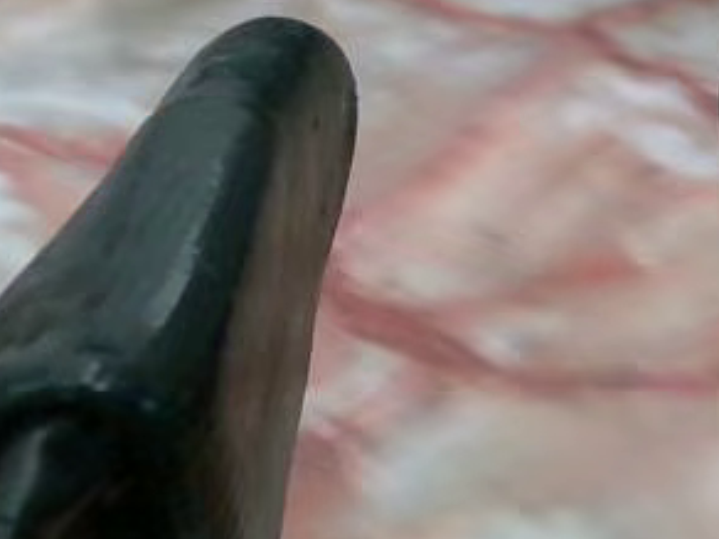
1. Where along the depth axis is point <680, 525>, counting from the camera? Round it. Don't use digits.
twenty centimetres
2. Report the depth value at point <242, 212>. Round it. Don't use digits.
seven centimetres
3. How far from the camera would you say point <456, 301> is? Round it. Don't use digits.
twenty-seven centimetres
